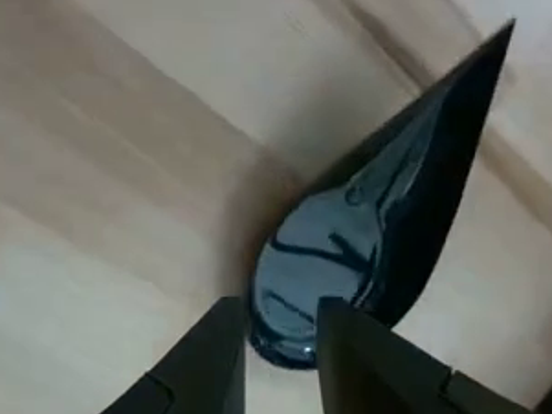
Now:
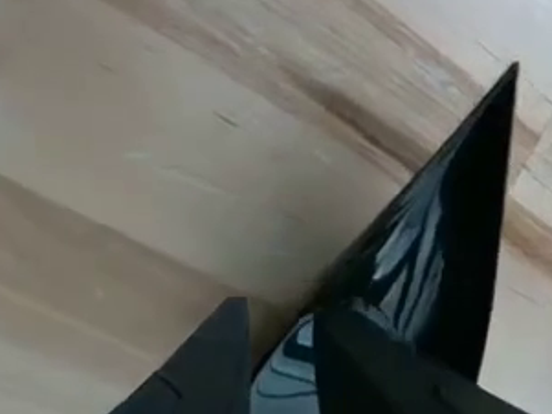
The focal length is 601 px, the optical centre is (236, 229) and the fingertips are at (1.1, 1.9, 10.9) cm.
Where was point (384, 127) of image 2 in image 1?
[404, 50]
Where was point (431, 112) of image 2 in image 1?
[440, 45]
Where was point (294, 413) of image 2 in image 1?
[299, 270]
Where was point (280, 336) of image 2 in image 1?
[295, 202]
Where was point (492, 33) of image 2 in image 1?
out of view
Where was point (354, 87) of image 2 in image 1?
[388, 15]
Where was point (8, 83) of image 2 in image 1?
out of view
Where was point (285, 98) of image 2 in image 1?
[336, 15]
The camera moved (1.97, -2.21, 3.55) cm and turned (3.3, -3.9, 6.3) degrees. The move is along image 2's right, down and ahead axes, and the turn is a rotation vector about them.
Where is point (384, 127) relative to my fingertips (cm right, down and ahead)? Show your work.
Match in image 1: (404, 50)
Lens distortion: small
Corrected for the turn = (404, 50) rotated by (-3.3, 3.9, -6.3) degrees = (427, 64)
Parallax in y = 64 − 127 = -63 px
Pixels from centre = 64 − 229 = -165 px
Depth = (focal length × move down − pixels from centre × move ahead) / parallax = (601 × (-2.21) − (-165) × 3.55) / (-63) = (-1328.21 − (-585.75)) / (-63) = -742.46 / (-63) = 11.8 cm
Right of the camera = (x − centre x) × depth / focal length = (384 − 236) × 11.8 / 601 = 2.9 cm
Down from the camera = (y − centre y) × depth / focal length = (127 − 229) × 11.8 / 601 = -2.0 cm
From the fingertips = (right, down, depth) − fingertips = (2.9, -2.0, 11.8) − (1.1, 1.9, 10.9) = (1.8, -3.9, 0.9) cm
Between the fingers? no
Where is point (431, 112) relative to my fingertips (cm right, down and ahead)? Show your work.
Match in image 1: (440, 45)
Lens distortion: small
Corrected for the turn = (440, 45) rotated by (-3.3, 3.9, -6.3) degrees = (463, 55)
Parallax in y = 55 − 112 = -57 px
Pixels from centre = 55 − 229 = -174 px
Depth = (focal length × move down − pixels from centre × move ahead) / parallax = (601 × (-2.21) − (-174) × 3.55) / (-57) = (-1328.21 − (-617.7)) / (-57) = -710.51 / (-57) = 12.5 cm
Right of the camera = (x − centre x) × depth / focal length = (431 − 236) × 12.5 / 601 = 4.1 cm
Down from the camera = (y − centre y) × depth / focal length = (112 − 229) × 12.5 / 601 = -2.4 cm
From the fingertips = (right, down, depth) − fingertips = (4.1, -2.4, 12.5) − (1.1, 1.9, 10.9) = (3.0, -4.3, 1.6) cm
Between the fingers? no
